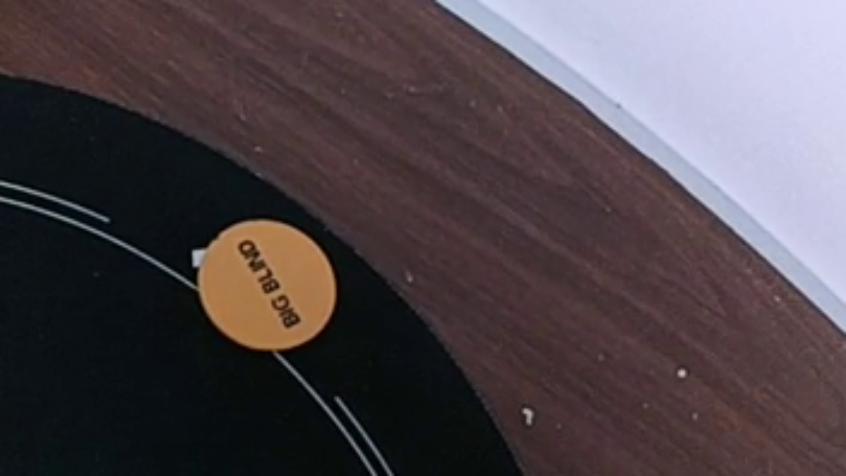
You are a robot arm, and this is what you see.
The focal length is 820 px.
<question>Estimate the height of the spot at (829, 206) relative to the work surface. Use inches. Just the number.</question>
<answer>1.1</answer>
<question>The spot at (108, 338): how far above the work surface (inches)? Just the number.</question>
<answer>0.0</answer>
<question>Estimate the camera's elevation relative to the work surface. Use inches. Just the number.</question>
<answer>10.1</answer>
